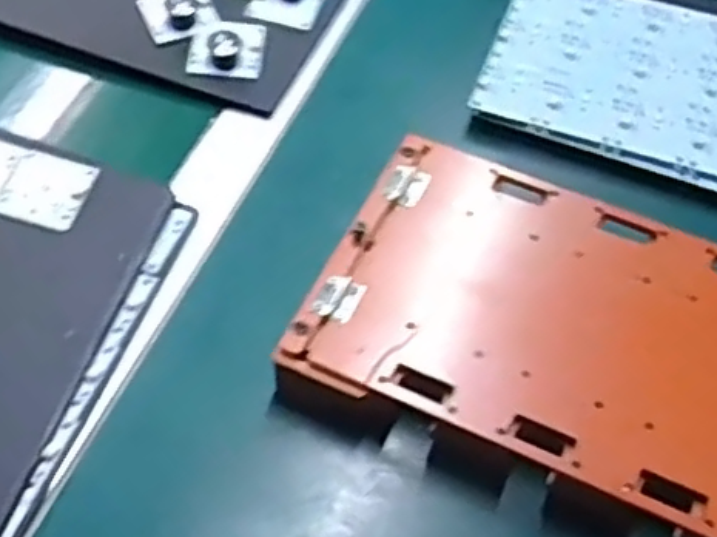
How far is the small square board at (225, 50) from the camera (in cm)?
59.9
